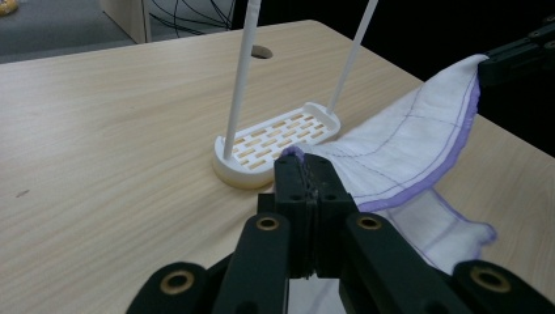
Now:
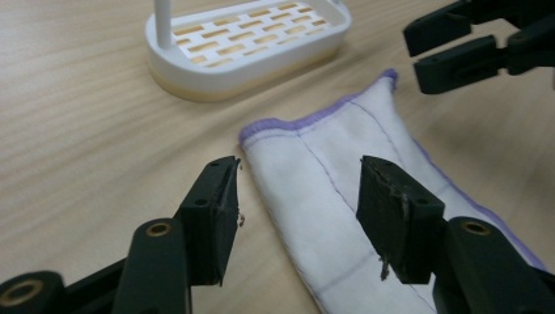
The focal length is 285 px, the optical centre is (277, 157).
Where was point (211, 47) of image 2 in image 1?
[251, 153]
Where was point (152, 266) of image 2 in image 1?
on the gripper
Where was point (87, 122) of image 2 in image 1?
[182, 206]
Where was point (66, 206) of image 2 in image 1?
[178, 258]
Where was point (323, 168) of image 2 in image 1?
hidden
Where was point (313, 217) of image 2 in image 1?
hidden
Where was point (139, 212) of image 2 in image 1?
[219, 261]
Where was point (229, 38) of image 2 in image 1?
[261, 145]
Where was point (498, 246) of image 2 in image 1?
on the gripper
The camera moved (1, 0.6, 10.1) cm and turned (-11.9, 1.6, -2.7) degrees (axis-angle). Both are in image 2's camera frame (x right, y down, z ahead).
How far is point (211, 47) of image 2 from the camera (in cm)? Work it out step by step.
In image 1: (251, 153)
Lens distortion: small
Without the rotation = (251, 153) rotated by (11.9, -1.6, 2.7) degrees = (244, 91)
Parallax in y = 91 − 47 = 44 px
Pixels from centre = 91 − 157 = -66 px
Depth = (focal length × move down − pixels from centre × move ahead) ÷ parallax = (285 × 0.6 − (-66) × 10.1) ÷ 44 = (171 − (-666.6)) ÷ 44 = 837.6 ÷ 44 = 19.0 cm
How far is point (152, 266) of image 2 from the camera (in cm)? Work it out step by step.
In image 1: it moves with the camera, so can't triangulate
Depth by eye ≈ 5.5 cm
